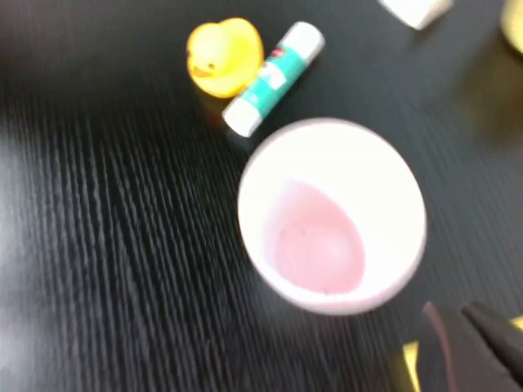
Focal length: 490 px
width (the pink cup): 12 centimetres.
